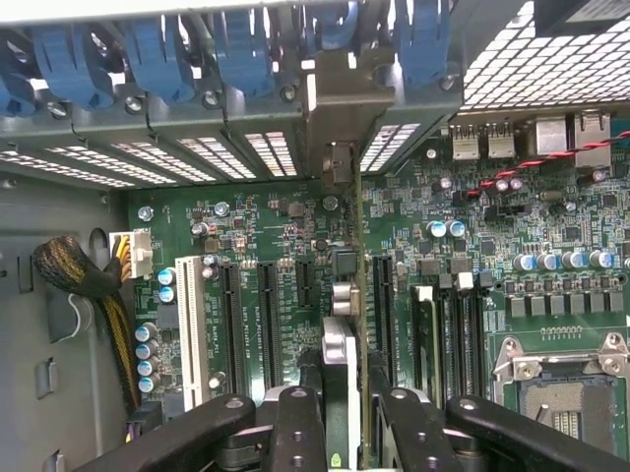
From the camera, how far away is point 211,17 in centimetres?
8.7

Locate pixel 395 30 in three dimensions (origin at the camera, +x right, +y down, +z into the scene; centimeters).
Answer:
(1.9, -5.0, 9.1)

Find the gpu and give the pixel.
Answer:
[339, 294]

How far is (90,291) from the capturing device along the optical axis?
15.2cm

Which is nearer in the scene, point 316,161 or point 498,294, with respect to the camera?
point 316,161

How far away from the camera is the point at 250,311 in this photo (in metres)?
0.212

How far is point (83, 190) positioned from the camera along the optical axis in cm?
18.4

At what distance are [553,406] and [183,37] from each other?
242 mm

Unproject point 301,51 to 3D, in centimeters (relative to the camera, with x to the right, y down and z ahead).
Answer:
(-0.3, -4.8, 9.9)

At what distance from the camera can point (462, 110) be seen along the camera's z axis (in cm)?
17.4

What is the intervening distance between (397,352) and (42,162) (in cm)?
18.1

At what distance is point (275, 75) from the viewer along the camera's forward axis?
3.87 inches

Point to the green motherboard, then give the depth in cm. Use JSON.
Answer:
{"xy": [257, 236], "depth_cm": 21.2}

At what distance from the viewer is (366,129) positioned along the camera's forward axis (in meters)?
0.118

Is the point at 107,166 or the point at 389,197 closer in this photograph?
the point at 107,166

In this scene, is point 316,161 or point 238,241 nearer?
point 316,161

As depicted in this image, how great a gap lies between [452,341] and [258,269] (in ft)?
0.366

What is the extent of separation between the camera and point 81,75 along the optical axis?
0.290ft

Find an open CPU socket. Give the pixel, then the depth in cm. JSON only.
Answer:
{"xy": [561, 392], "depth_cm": 20.7}

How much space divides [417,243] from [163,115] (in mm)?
149
